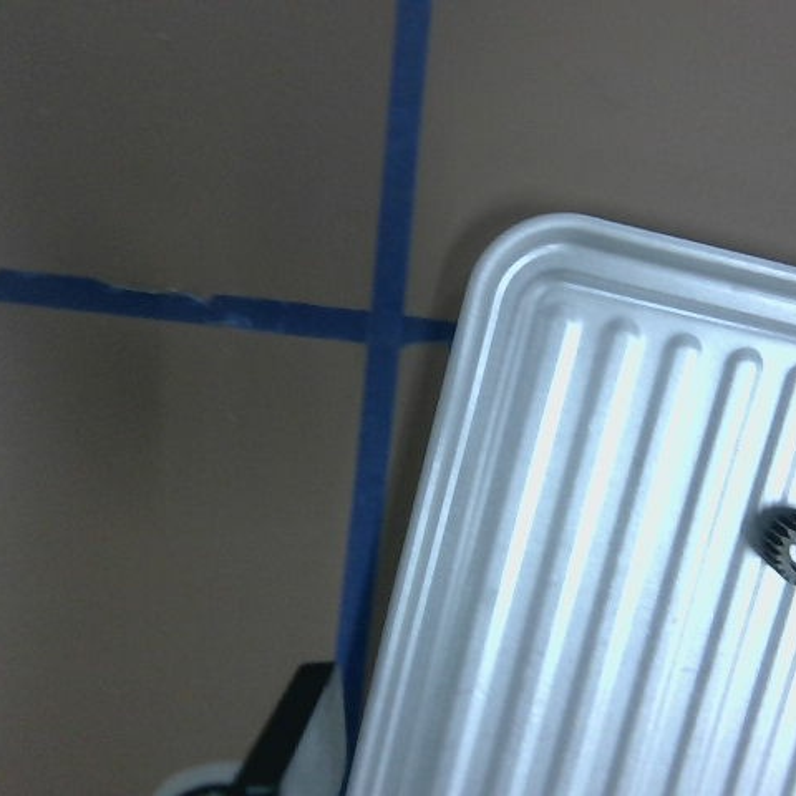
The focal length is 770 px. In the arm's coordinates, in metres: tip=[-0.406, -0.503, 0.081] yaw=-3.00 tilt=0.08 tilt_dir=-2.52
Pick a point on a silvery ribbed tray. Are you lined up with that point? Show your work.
Silvery ribbed tray: at (594, 637)
Spot straight below the gripper: (532, 558)
Error right in the image: about 0.020 m
Error up in the image: about -0.028 m
Image right, in the arm's axes = (cos(yaw), sin(yaw)) = (cos(-3.00), sin(-3.00)) = (-0.990, -0.141)
Image up, in the arm's axes = (-sin(yaw), cos(yaw)) = (0.141, -0.990)
Move = error right * image right + error up * image up = 0.020 * (-0.990, -0.141) + (-0.028) * (0.141, -0.990) = (-0.024, 0.025) m
Target = tip + move = (-0.406, -0.503) + (-0.024, 0.025) = (-0.430, -0.478) m
Distance to move = sqrt((-0.024)^2 + 0.025^2) = 0.035 m
Lined up (within 0.02 m)? 0.035 >= 0.02, so no
